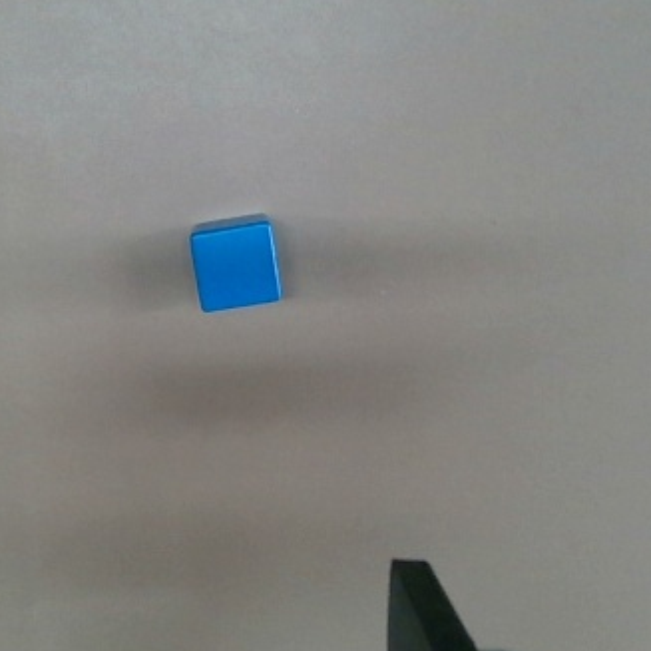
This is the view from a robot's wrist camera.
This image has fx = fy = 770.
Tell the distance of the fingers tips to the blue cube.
31.1 centimetres
